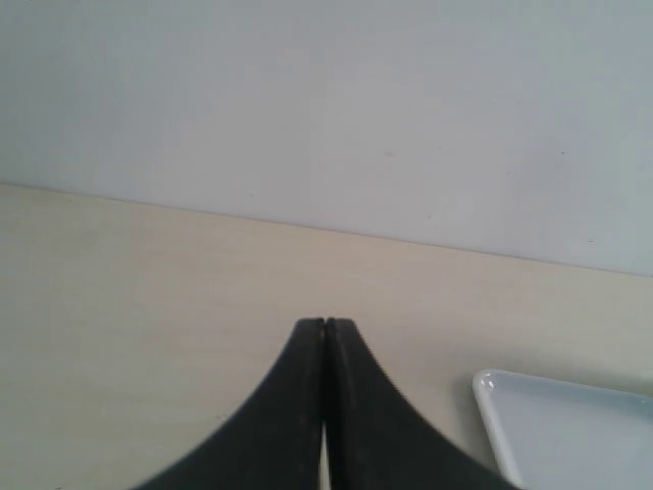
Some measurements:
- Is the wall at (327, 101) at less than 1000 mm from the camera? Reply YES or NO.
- YES.
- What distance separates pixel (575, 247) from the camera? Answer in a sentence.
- It's 746 mm away.
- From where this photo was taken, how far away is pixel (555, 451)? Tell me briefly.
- Maybe 404 mm.
